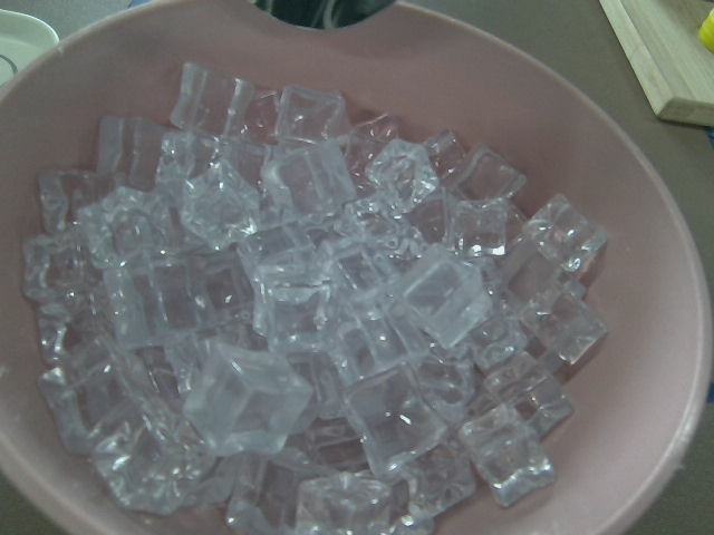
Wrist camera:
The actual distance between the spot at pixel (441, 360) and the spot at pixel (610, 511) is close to 6.6cm.
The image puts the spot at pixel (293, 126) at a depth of 19.8cm.
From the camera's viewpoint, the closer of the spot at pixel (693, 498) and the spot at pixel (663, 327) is the spot at pixel (663, 327).
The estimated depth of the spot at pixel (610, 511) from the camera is 10.9cm.
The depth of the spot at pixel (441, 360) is 16.5cm.
